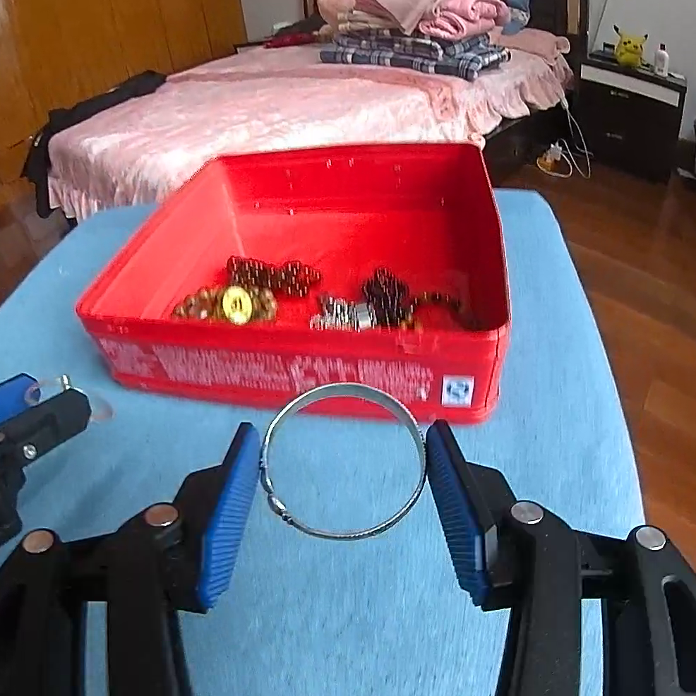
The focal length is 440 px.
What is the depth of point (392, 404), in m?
0.131
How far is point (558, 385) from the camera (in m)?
0.226
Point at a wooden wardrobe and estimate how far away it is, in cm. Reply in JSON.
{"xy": [73, 13], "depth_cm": 197.0}
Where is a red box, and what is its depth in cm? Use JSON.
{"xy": [348, 210], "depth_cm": 39.0}
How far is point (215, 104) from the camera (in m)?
1.037
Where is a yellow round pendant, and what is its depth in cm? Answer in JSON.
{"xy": [234, 302], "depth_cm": 29.2}
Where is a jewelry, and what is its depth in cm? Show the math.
Pixel: (293, 280)
Edge pixels: (228, 274), (320, 280)
Size in pixels = √((320 - 228)² + (280 - 274)²) = 92 px
Physical size ≈ 6.9 cm
Depth = focal length · physical size / size in pixels = 440 · 6.9 / 92 = 33.0 cm
